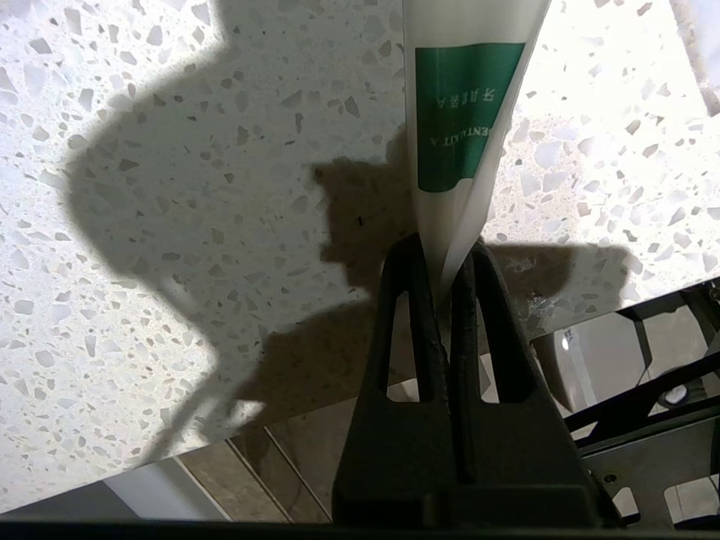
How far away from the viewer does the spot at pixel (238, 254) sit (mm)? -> 130
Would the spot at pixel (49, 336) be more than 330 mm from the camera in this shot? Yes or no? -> No
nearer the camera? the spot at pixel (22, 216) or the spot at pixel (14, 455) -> spot at pixel (22, 216)
